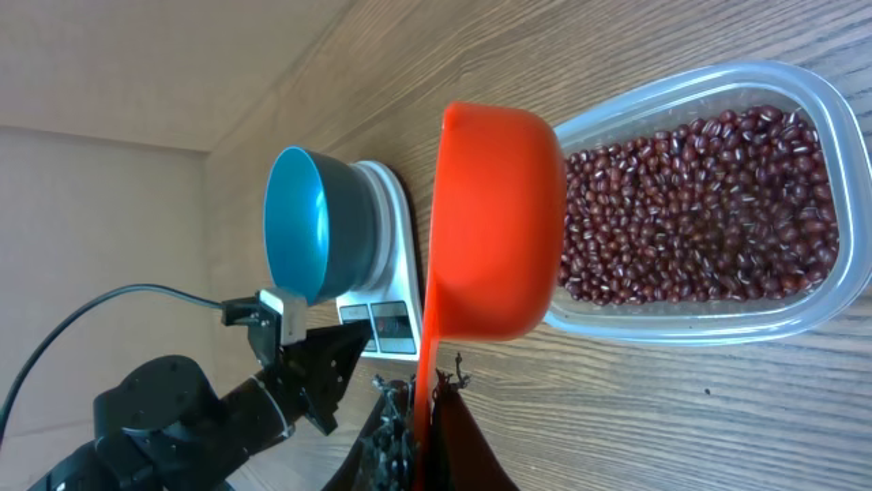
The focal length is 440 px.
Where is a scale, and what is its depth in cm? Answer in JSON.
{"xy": [383, 302], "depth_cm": 47.0}
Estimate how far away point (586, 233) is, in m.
0.26
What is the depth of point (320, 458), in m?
0.65
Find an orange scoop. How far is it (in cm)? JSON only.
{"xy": [500, 176], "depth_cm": 8.9}
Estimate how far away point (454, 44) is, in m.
0.41
